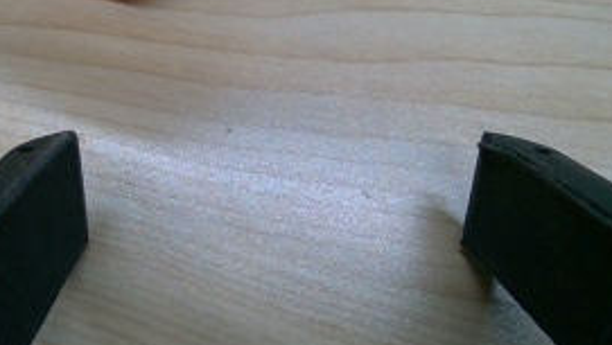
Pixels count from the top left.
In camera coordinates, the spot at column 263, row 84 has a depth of 0.117 m.
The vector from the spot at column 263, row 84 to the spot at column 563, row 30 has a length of 0.081 m.
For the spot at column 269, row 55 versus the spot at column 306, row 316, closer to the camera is the spot at column 306, row 316.
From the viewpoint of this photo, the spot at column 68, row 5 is 0.119 m away.
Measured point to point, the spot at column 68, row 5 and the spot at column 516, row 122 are 0.115 m apart.
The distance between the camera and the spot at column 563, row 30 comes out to 0.136 m.
